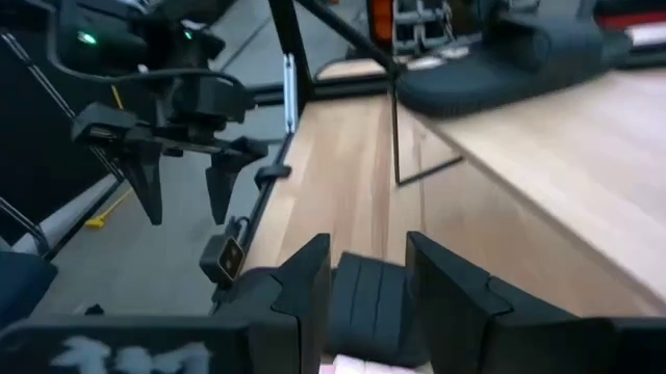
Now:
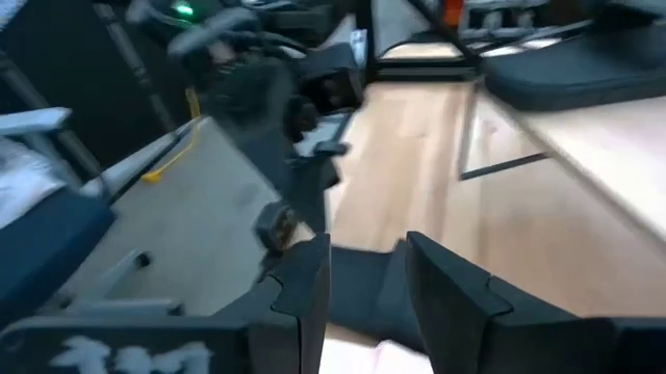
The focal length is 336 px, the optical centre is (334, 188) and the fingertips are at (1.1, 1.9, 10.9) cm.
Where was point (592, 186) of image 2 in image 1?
[500, 182]
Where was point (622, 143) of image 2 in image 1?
[520, 140]
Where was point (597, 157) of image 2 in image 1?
[505, 156]
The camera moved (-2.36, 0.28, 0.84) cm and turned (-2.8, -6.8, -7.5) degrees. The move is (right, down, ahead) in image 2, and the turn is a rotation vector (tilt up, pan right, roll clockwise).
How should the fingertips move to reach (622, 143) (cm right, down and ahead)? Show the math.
Match in image 1: (520, 140)
Lens distortion: small
Without the rotation = (520, 140) rotated by (2.8, 6.8, 7.5) degrees = (584, 148)
Parallax in x = 584 − 622 = -38 px
Pixels from centre = 584 − 334 = 250 px
Depth = (focal length × move right − pixels from centre × move ahead) ÷ parallax = (336 × (-2.36) − 250 × 0.84) ÷ (-38) = (-792.96 − 210) ÷ (-38) = -1002.96 ÷ (-38) = 26.4 cm
Right of the camera ≈ 23.0 cm
Down from the camera ≈ -3.6 cm
Offset = (right, down, depth) − fingertips = (23.0, -3.6, 26.4) − (1.1, 1.9, 10.9) = (21.9, -5.5, 15.5) cm
Between the fingers? no
